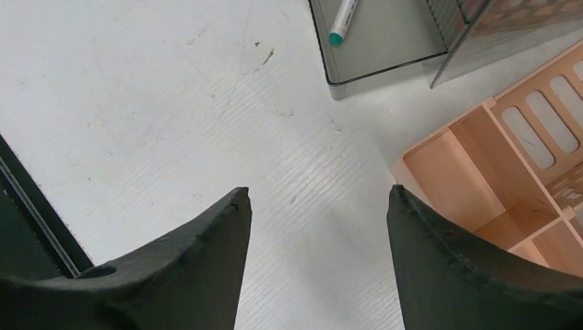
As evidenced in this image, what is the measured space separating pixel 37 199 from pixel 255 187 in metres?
0.199

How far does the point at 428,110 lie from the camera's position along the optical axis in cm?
33.0

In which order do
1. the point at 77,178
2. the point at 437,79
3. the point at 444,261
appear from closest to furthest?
1. the point at 444,261
2. the point at 437,79
3. the point at 77,178

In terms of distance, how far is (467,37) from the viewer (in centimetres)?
23.2

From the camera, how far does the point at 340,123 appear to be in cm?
34.1

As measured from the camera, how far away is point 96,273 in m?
0.079

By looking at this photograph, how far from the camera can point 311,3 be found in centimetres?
35.0

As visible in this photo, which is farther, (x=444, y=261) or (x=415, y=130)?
(x=415, y=130)

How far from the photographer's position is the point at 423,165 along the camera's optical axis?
32.4 centimetres

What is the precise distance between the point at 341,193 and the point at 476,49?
15.1 cm

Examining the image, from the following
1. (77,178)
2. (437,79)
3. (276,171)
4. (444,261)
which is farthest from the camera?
(77,178)

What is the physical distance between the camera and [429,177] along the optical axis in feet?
1.059

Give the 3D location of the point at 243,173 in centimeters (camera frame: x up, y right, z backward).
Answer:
(-0.7, -4.0, -35.0)

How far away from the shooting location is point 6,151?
1.273 ft

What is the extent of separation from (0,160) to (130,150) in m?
0.126

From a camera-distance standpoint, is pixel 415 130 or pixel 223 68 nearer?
pixel 415 130

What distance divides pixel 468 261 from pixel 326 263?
26.3 centimetres

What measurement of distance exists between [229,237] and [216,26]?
0.295 metres

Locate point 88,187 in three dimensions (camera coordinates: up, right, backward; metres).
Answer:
(-0.020, -0.179, -0.371)

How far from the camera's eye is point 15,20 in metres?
0.400

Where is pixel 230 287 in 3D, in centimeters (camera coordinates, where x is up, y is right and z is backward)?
(-3.5, -1.7, -11.7)

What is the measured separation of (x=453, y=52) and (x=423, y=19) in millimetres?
93
